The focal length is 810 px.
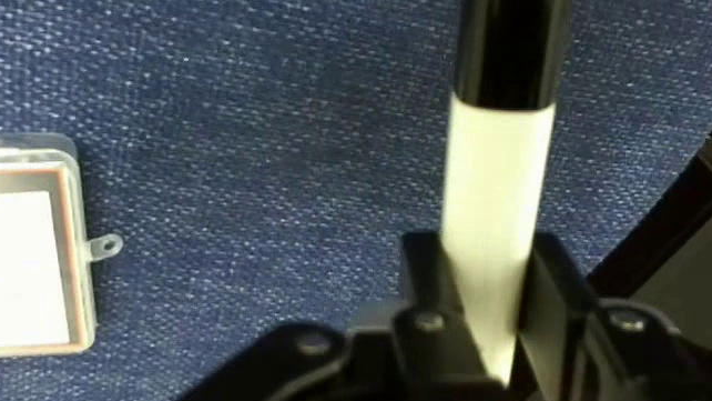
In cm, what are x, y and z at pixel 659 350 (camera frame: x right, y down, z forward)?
(4.4, 2.2, 12.1)

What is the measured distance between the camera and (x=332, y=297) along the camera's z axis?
1.240 ft

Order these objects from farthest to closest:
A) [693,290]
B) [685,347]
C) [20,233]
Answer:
[693,290], [20,233], [685,347]

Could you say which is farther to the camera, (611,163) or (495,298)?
(611,163)

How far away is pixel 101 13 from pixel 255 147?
78 mm

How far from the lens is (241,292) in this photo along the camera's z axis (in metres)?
0.365

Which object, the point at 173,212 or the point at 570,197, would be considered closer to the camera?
the point at 173,212

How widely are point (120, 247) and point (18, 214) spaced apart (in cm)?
4.4

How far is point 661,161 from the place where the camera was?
1.198 feet

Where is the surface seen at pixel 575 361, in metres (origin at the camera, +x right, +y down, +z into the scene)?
(0.037, 0.027, 0.137)

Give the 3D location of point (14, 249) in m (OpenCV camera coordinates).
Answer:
(-0.129, 0.018, 0.303)

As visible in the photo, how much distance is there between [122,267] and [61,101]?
0.275 ft

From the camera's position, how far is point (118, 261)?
0.341 metres

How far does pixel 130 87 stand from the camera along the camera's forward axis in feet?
0.955

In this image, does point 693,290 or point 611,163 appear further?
point 693,290

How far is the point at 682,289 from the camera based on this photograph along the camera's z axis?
908 millimetres

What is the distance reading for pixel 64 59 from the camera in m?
0.280

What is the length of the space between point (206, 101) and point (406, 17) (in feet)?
0.262

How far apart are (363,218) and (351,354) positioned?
0.229 metres

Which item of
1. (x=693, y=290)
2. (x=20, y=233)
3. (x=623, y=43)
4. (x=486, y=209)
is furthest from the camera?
(x=693, y=290)

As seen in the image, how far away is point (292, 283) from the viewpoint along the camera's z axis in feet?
1.205

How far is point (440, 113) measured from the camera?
32.7 cm

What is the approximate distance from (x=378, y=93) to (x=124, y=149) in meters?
0.100
